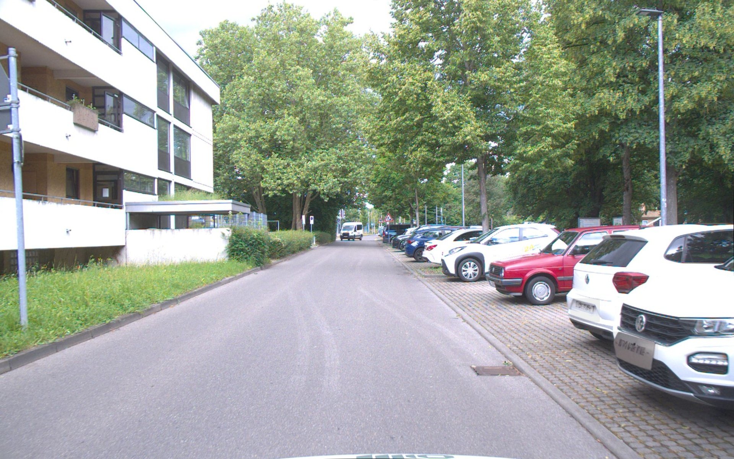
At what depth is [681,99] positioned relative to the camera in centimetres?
2158

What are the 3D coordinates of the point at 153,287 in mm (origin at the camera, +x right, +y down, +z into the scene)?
(-4576, 1231, 12889)

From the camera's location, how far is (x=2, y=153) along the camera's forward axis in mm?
17802

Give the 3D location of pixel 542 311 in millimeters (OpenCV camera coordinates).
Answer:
(3052, 1465, 11108)

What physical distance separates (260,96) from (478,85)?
39502 millimetres

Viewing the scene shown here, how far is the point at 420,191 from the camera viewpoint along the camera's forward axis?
5133 centimetres

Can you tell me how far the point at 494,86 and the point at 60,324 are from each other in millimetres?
14443

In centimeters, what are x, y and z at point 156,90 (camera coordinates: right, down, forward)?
(-936, -559, 2671)

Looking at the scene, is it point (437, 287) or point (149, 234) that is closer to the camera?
point (437, 287)

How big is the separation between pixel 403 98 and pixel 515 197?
2662 cm

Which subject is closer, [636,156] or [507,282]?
[507,282]

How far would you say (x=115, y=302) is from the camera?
10.4 metres

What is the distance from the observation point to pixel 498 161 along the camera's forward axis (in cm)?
2270

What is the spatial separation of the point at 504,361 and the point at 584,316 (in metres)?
1.13

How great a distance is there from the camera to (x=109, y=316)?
9.64 metres

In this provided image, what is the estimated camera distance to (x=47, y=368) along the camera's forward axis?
687 cm

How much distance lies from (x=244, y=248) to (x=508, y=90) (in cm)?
1082

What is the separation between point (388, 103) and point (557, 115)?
5469 mm

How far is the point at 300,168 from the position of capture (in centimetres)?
5385

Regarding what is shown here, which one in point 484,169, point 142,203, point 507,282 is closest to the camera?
point 507,282

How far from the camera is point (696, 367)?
4.48 meters

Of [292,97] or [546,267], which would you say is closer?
[546,267]

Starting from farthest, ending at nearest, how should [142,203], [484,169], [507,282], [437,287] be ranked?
[142,203]
[484,169]
[437,287]
[507,282]
